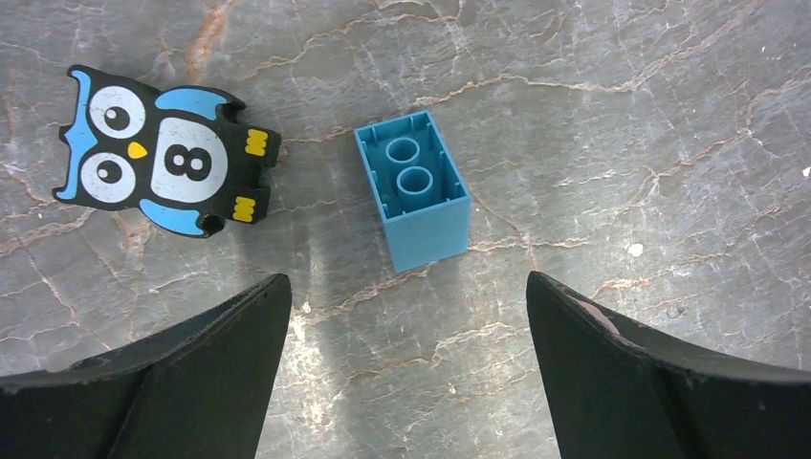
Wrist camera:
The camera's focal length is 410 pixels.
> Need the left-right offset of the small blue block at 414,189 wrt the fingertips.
0.3 centimeters right
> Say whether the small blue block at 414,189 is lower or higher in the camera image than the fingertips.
higher
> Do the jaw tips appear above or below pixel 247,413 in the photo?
above
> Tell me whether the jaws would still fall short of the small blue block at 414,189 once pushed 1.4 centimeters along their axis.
yes
